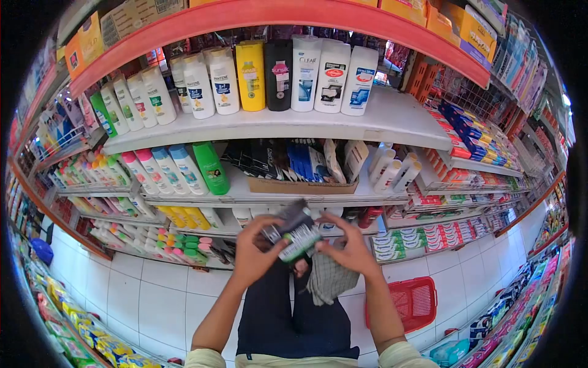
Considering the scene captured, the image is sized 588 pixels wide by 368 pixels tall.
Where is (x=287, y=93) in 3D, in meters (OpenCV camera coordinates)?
(-0.010, -0.164, 0.298)

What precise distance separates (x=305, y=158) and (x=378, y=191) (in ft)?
0.80

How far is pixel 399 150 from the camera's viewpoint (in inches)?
25.80

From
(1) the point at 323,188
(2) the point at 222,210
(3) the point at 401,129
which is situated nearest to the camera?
(3) the point at 401,129

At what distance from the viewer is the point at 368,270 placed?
31.2 cm

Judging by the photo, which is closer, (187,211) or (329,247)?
(329,247)

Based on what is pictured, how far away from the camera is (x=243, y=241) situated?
30.9cm

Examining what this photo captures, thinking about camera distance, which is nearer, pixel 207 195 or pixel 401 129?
pixel 401 129

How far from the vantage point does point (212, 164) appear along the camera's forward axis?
422 millimetres

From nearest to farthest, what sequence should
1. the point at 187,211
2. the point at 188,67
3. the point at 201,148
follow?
the point at 188,67, the point at 201,148, the point at 187,211

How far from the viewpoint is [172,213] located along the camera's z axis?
59.2 centimetres

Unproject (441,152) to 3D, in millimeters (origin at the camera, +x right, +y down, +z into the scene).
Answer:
(425, -103, 405)

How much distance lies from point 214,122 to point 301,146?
0.27m

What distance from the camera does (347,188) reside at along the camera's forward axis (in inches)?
19.16

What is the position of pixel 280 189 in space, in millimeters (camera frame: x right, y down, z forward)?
(-33, 1, 485)

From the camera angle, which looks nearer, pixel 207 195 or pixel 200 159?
pixel 200 159

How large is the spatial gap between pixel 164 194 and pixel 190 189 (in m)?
0.12

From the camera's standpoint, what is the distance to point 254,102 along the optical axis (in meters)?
0.30

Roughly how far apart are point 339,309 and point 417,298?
749 millimetres

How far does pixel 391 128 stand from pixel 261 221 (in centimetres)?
30.8

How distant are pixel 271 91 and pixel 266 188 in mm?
263

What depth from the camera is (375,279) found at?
0.31 metres

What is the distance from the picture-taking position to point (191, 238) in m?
0.77
